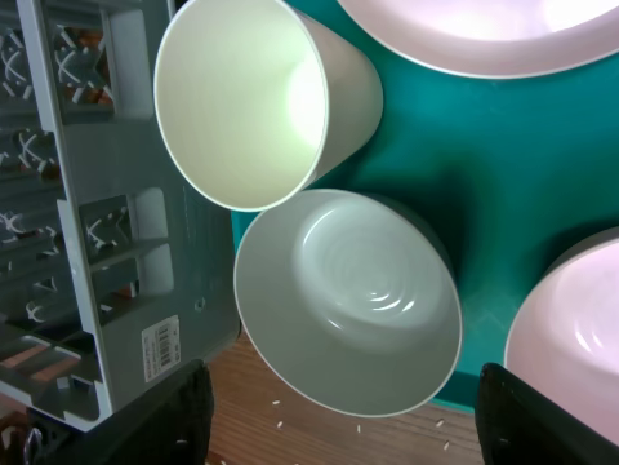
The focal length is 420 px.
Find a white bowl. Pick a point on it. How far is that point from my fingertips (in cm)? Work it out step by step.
Where the fingertips would meet: at (341, 384), depth: about 9.5 cm
White bowl: at (350, 304), depth: about 25.1 cm
Ahead = object depth - fingertip depth = 25.1 - 9.5 = 15.6 cm
Right of the fingertips: about 0.5 cm
Down from the fingertips: about 0.9 cm
Distance = sqrt(ahead^2 + right^2 + down^2) = sqrt(15.6^2 + 0.5^2 + 0.9^2) = 15.6 cm
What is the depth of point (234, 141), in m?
0.178
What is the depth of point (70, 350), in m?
0.278
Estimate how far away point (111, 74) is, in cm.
19.2
